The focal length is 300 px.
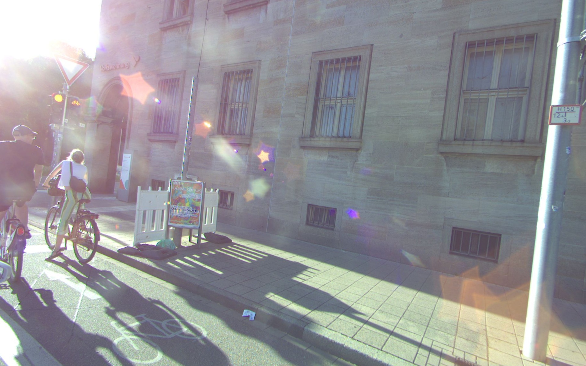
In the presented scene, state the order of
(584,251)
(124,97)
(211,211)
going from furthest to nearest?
(124,97), (211,211), (584,251)

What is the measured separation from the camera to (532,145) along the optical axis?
536 cm

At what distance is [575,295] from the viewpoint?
16.5 ft

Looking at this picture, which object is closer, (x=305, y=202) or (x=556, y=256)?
(x=556, y=256)

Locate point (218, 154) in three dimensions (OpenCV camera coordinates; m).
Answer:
(-2.41, -1.12, 9.54)

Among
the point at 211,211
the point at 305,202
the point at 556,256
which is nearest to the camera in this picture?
the point at 556,256

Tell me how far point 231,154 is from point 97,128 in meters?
8.42

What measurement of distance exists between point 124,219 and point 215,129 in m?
3.68

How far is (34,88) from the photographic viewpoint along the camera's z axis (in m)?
34.4

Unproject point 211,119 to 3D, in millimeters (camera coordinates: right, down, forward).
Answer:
(-2700, -2255, 9766)

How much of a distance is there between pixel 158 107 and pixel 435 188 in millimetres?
9950

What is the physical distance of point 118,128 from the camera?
14.5 m

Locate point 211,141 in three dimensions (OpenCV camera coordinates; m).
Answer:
(-2.62, -1.51, 9.57)

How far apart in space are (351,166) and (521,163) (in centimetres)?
328

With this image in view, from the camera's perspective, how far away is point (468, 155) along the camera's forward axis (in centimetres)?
591

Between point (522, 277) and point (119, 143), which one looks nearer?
point (522, 277)

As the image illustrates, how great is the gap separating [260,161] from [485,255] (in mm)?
5811

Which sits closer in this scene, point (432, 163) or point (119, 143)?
point (432, 163)

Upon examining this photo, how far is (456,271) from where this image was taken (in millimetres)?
5946

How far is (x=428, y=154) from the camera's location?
634cm

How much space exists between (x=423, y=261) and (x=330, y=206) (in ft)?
7.79

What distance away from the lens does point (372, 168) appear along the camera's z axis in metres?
6.97

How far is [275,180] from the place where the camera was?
8.33 metres
